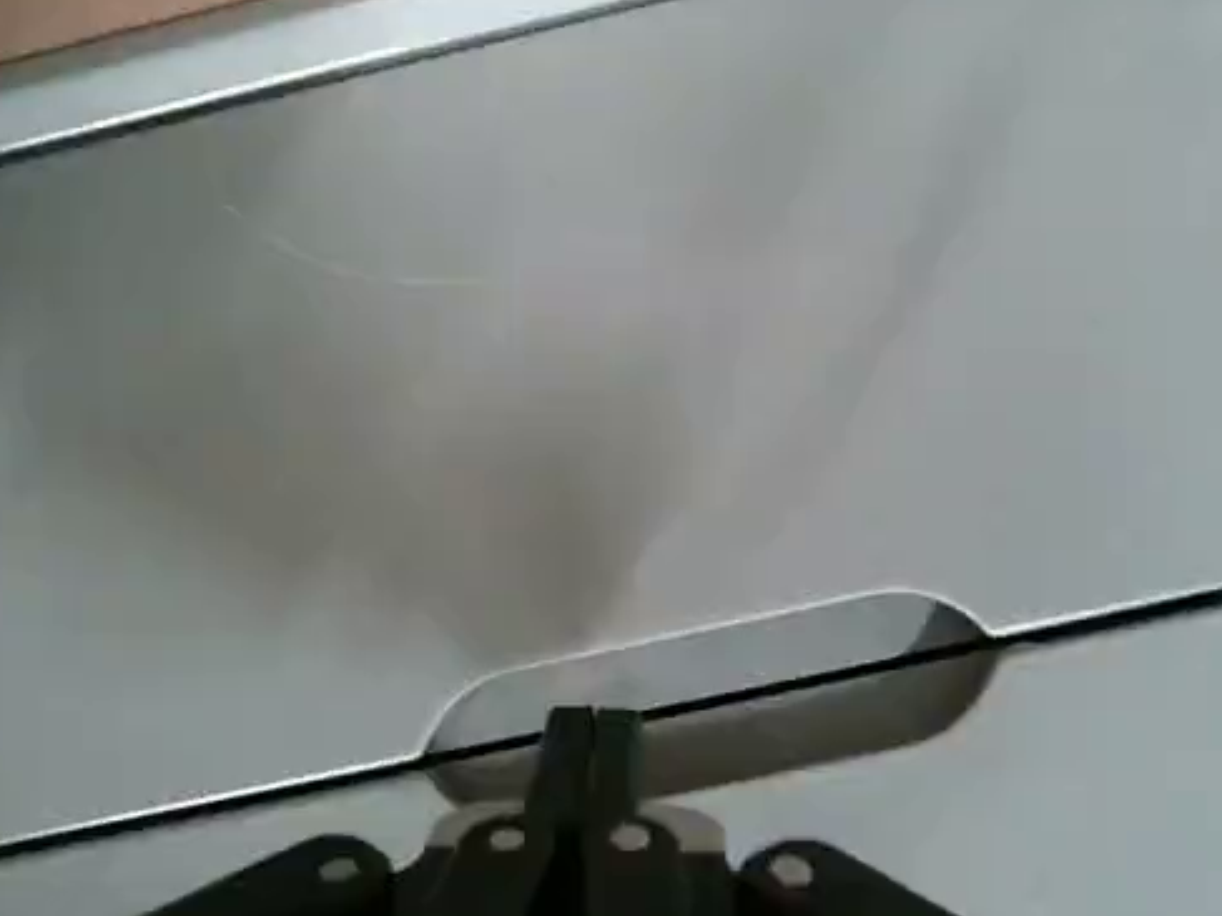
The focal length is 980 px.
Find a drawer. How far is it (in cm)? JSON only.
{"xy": [987, 267], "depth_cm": 19.2}
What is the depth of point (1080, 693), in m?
0.174
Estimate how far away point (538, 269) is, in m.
0.205
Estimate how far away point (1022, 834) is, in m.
0.170
